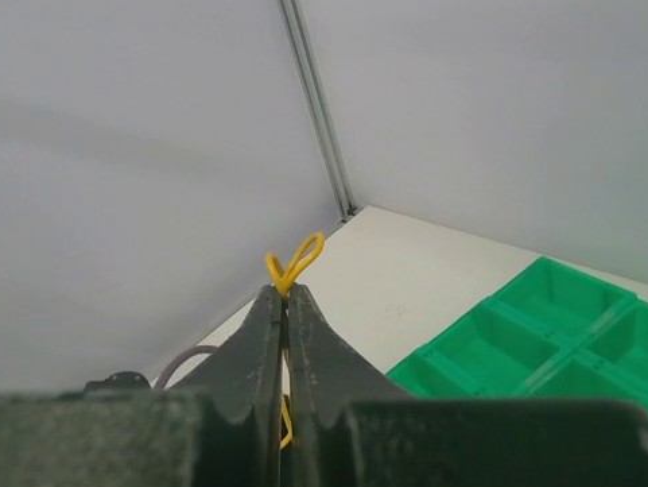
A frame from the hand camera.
Query: Tell me whether the spot at pixel (578, 374) is closer to the camera than the spot at pixel (278, 74). Return a boolean.
Result: true
Query: Seen from the camera, which is farther off, the spot at pixel (41, 304) or the spot at pixel (345, 300)?
Result: the spot at pixel (345, 300)
Query: Tell me the distance from the camera to the spot at pixel (443, 14).
Result: 77.2 centimetres
Query: Now find how far the spot at pixel (278, 74) is from the spot at pixel (578, 374).
Result: 71.6 centimetres
Query: Camera distance of the spot at pixel (97, 228)?
Result: 84.4 centimetres
Query: need distance the spot at pixel (97, 228) to the spot at pixel (443, 14)
Result: 63.5 centimetres
Query: Range to the spot at pixel (209, 16)?
Result: 87.6 centimetres
